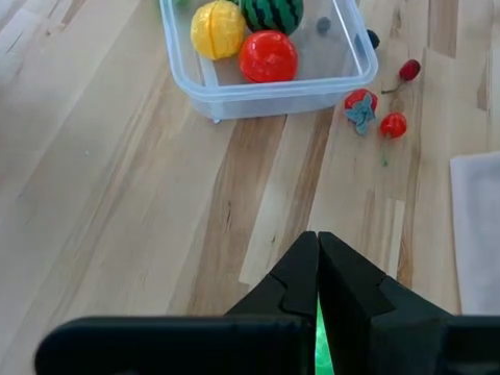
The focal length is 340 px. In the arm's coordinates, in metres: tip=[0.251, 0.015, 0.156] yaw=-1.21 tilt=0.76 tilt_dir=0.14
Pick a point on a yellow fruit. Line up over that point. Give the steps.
Yellow fruit: pixel (219, 22)
Spot straight below the gripper: (261, 295)
Error right in the picture ≈ -0.052 m
Error up in the picture ≈ 0.232 m
Picture right, in the arm's axes = (cos(yaw), sin(yaw)) = (cos(-1.21), sin(-1.21)) = (0.353, -0.936)
Picture up, in the arm's axes = (-sin(yaw), cos(yaw)) = (0.936, 0.353)
Move = error right * picture right + error up * picture up = -0.052 * (0.353, -0.936) + 0.232 * (0.936, 0.353) = (0.199, 0.131) m
Target = tip + move = (0.251, 0.015) + (0.199, 0.131) = (0.450, 0.146) m
Distance to move = sqrt(0.199^2 + 0.131^2) = 0.238 m
Lined up before moving (within 0.02 m)? 0.238 >= 0.02, so no
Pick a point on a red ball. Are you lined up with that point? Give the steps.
Red ball: pixel (267, 55)
Spot straight below the gripper: (261, 295)
Error right in the picture ≈ -0.008 m
Error up in the picture ≈ 0.201 m
Picture right, in the arm's axes = (cos(yaw), sin(yaw)) = (cos(-1.21), sin(-1.21)) = (0.353, -0.936)
Picture up, in the arm's axes = (-sin(yaw), cos(yaw)) = (0.936, 0.353)
Move = error right * picture right + error up * picture up = -0.008 * (0.353, -0.936) + 0.201 * (0.936, 0.353) = (0.185, 0.078) m
Target = tip + move = (0.251, 0.015) + (0.185, 0.078) = (0.436, 0.093) m
Distance to move = sqrt(0.185^2 + 0.078^2) = 0.201 m
Lined up (within 0.02 m)? 0.201 >= 0.02, so no
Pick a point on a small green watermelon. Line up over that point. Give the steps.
Small green watermelon: pixel (274, 19)
Spot straight below the gripper: (261, 295)
Error right in the picture ≈ -0.004 m
Error up in the picture ≈ 0.240 m
Picture right, in the arm's axes = (cos(yaw), sin(yaw)) = (cos(-1.21), sin(-1.21)) = (0.353, -0.936)
Picture up, in the arm's axes = (-sin(yaw), cos(yaw)) = (0.936, 0.353)
Move = error right * picture right + error up * picture up = -0.004 * (0.353, -0.936) + 0.240 * (0.936, 0.353) = (0.223, 0.088) m
Target = tip + move = (0.251, 0.015) + (0.223, 0.088) = (0.474, 0.103) m
Distance to move = sqrt(0.223^2 + 0.088^2) = 0.240 m
Lined up before moving (within 0.02 m)? 0.240 >= 0.02, so no
